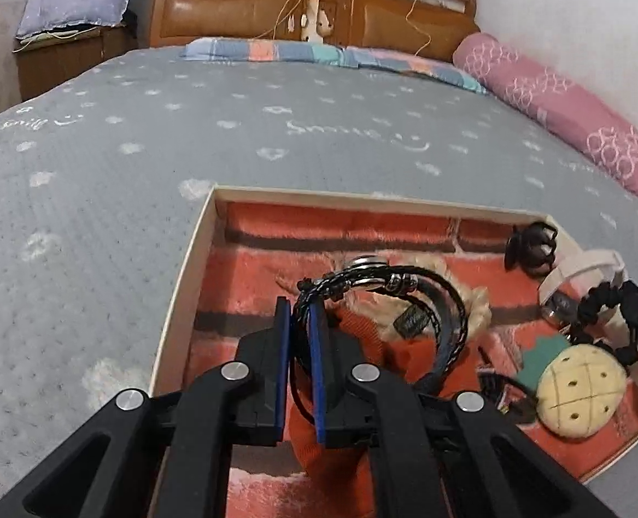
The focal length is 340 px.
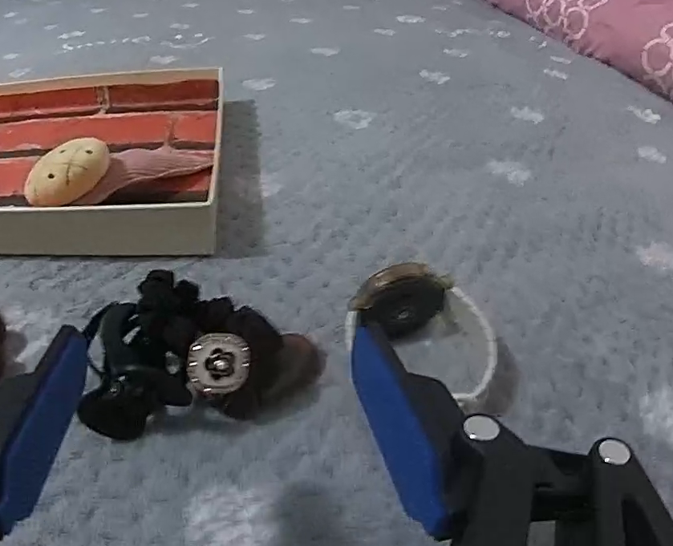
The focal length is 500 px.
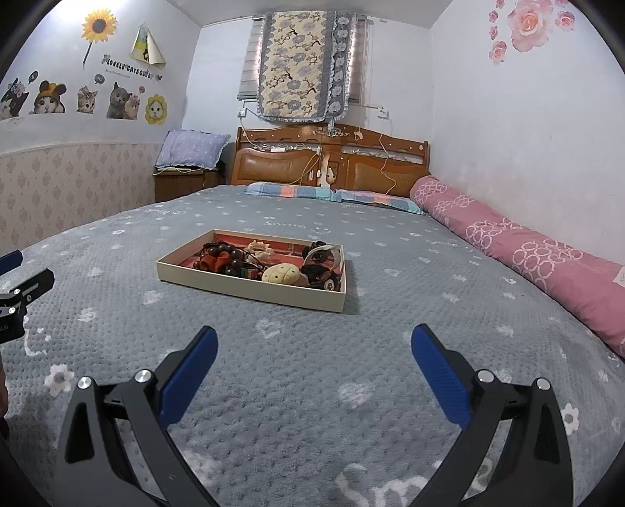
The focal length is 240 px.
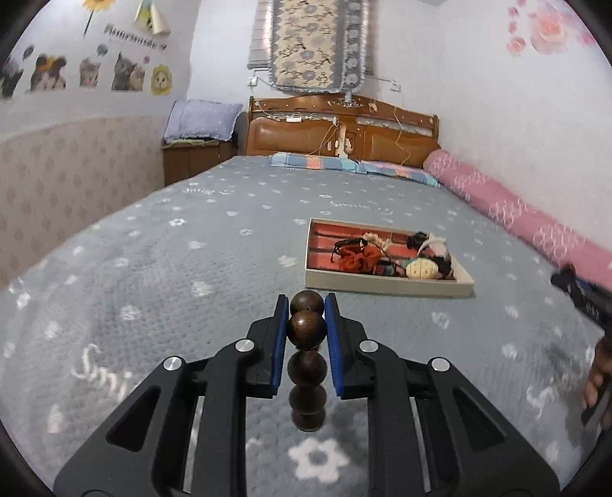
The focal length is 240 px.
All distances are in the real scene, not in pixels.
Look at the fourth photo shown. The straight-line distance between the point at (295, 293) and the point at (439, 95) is 2444 mm.
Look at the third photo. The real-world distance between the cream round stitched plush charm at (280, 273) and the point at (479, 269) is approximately 573 mm.
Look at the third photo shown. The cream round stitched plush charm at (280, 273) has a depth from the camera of 377 mm.
